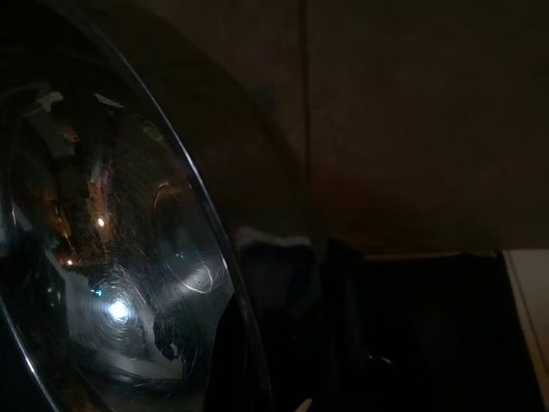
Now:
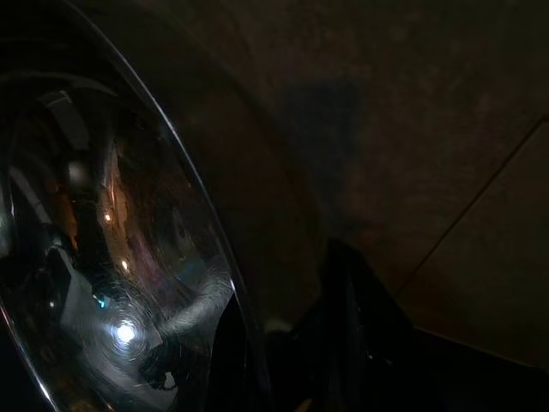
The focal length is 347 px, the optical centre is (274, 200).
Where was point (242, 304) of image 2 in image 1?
on the gripper
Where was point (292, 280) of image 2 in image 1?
on the gripper
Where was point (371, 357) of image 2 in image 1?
on the gripper
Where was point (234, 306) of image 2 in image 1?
on the gripper
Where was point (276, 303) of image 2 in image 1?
on the gripper
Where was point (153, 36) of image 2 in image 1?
on the gripper
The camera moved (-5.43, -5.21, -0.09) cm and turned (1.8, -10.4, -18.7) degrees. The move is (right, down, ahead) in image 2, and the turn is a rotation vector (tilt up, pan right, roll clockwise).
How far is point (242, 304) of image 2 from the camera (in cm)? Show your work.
Match in image 1: it moves with the camera, so can't triangulate
Depth ≈ 6.2 cm
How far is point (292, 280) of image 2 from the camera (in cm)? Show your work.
Match in image 1: it moves with the camera, so can't triangulate
Depth ≈ 6.9 cm
